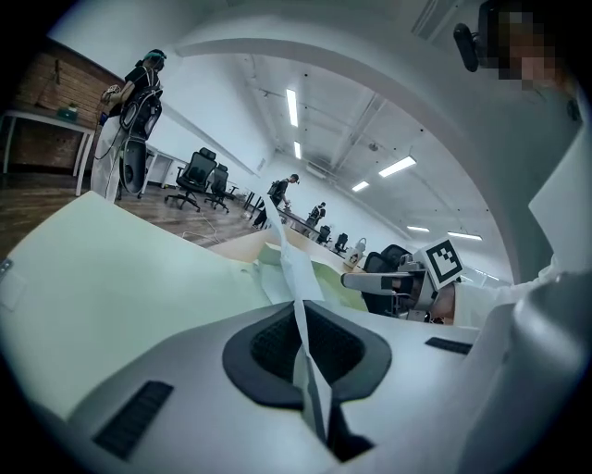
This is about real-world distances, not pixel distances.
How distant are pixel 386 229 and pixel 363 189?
2107 mm

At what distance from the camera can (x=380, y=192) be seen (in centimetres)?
534.5

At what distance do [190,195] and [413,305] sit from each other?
3.434 meters

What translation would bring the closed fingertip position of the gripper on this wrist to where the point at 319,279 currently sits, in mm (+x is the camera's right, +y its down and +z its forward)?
(54, 73, 264)

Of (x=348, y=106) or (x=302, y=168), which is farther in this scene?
(x=302, y=168)

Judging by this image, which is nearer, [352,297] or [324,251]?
[352,297]

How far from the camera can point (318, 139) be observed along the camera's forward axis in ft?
13.347

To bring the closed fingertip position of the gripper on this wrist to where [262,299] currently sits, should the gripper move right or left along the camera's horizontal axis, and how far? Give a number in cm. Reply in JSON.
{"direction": "left", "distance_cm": 6.1}

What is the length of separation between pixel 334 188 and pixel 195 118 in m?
5.356

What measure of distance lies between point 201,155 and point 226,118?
51.38 inches

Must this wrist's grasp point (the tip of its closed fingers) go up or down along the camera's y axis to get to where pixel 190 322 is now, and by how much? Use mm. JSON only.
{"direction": "down", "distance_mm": 37}

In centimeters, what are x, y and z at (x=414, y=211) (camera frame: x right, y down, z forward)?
(492.6, -92.3, 481.4)

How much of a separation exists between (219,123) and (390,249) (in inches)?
154.30

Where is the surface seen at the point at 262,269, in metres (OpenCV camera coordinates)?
(-0.068, 0.071, 0.264)

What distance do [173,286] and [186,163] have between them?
10.297 feet

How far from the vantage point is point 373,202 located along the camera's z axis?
5748mm

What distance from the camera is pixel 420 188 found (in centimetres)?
348.1

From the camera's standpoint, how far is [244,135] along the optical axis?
345.8cm

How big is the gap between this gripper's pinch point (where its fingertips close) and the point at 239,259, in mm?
207

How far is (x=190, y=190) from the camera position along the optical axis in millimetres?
1947

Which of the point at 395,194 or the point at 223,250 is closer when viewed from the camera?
the point at 223,250

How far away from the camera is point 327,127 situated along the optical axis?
3299 mm

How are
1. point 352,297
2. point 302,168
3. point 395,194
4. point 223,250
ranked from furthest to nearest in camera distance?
point 302,168
point 395,194
point 352,297
point 223,250

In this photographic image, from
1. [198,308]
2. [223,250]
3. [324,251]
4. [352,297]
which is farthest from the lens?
[324,251]

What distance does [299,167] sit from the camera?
5826mm

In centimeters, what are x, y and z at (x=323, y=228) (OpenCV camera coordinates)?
(107.8, -22.3, 571.7)

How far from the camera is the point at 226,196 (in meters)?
3.237
